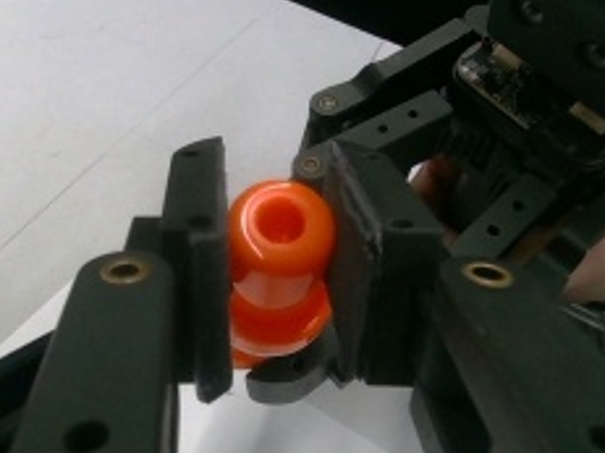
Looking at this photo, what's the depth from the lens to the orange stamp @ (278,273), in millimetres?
94 mm.
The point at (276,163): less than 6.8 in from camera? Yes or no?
No.
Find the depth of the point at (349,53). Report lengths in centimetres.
44.2 cm.
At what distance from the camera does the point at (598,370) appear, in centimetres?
6.1 cm.
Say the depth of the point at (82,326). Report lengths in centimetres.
6.1 cm.
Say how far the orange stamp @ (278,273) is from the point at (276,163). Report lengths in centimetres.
22.4 cm.
